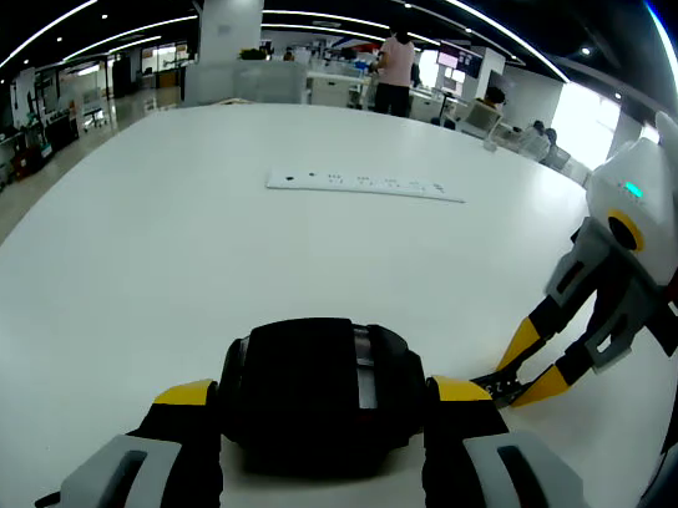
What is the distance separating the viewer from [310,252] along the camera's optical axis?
239 millimetres

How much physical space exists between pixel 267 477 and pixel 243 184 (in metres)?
0.31

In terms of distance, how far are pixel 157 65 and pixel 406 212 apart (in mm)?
6511

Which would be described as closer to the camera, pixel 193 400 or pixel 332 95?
pixel 193 400

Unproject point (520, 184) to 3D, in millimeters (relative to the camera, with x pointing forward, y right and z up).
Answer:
(576, 493, 187)

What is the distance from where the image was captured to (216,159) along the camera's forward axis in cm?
36.3

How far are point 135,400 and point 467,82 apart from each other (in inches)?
199.36

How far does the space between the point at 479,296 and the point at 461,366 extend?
8.6 centimetres

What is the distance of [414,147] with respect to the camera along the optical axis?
57.2 centimetres

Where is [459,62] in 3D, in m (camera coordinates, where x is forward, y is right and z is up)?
(3.166, 2.005, 3.148)

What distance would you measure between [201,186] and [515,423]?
41.0cm

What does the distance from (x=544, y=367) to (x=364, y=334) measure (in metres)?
0.22

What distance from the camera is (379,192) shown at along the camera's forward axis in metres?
0.35

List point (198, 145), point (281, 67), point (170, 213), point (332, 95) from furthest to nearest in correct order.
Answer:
point (332, 95)
point (281, 67)
point (198, 145)
point (170, 213)

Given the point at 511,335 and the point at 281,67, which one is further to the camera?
the point at 281,67

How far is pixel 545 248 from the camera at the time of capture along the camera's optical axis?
339mm

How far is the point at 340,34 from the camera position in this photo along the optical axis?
439.0 cm

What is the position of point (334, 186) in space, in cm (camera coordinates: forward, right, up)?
(34.4, -0.6, 9.0)

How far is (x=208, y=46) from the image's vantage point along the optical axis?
3.02 metres

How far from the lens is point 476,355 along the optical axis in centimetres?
18.0

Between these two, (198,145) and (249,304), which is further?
(198,145)

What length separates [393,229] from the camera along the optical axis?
288 millimetres

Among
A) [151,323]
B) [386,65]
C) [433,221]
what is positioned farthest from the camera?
[386,65]
